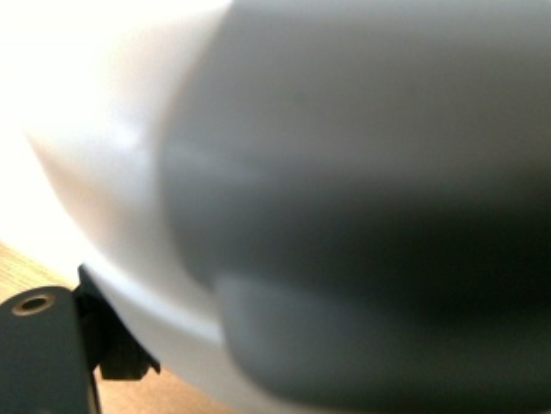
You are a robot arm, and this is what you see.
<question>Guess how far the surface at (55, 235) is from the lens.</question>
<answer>About 6.9 inches from the camera.</answer>
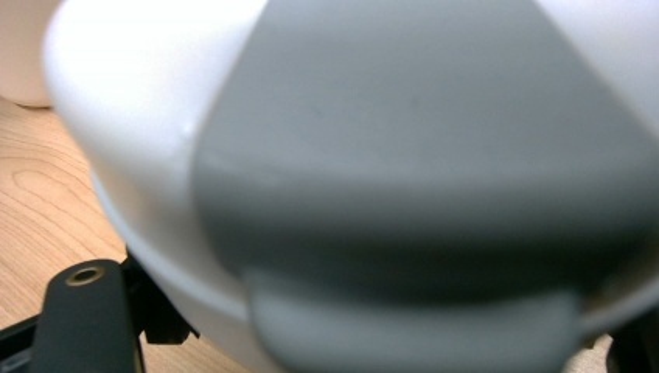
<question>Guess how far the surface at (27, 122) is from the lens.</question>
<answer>About 8.6 inches from the camera.</answer>
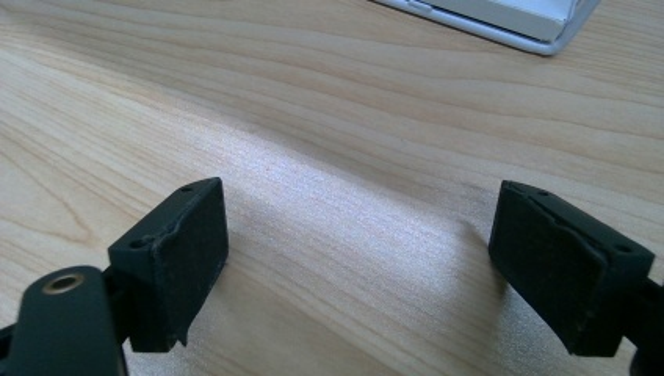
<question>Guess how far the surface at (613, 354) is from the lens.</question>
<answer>About 2.5 inches from the camera.</answer>
